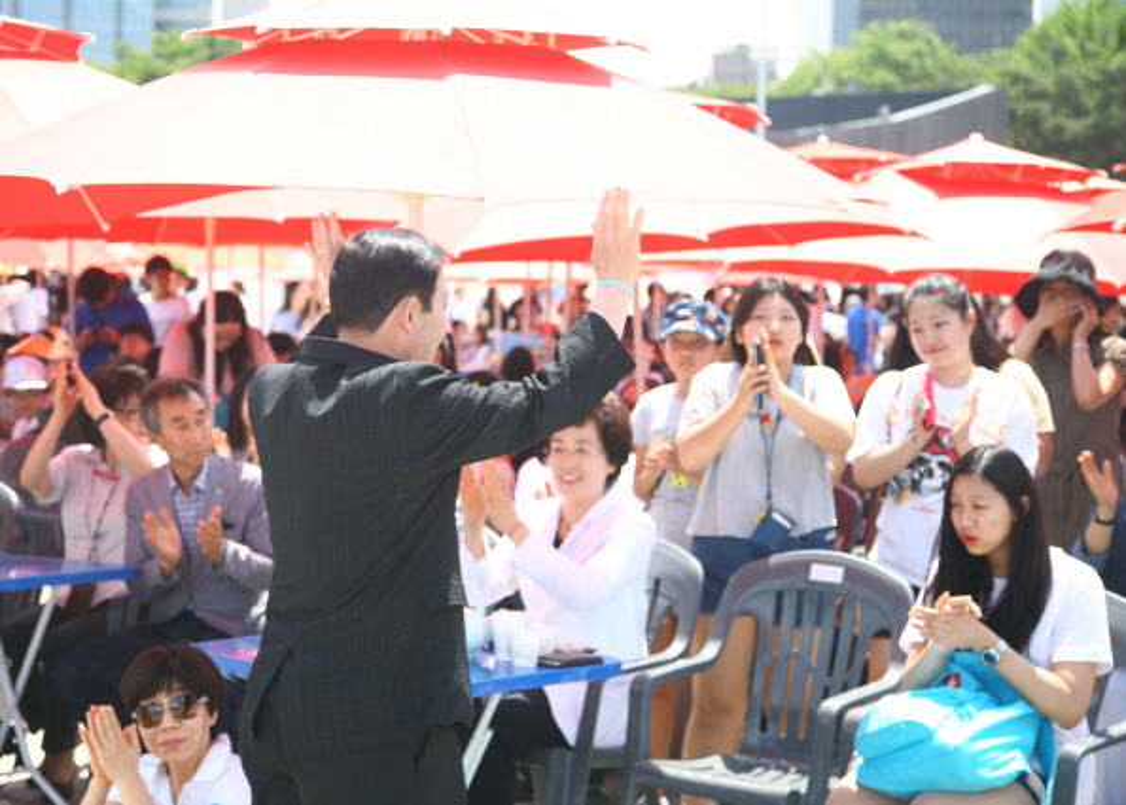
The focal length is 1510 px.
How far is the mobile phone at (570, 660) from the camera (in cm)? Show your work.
Edges: (537, 659), (603, 659)
Real span across the line of sight ≈ 18.2 cm
Span in the image = 603 − 537 = 66 px
Distance from the camera = focal length × real span ÷ span in the image = 1510 × 18.2 ÷ 66 = 416.4 cm
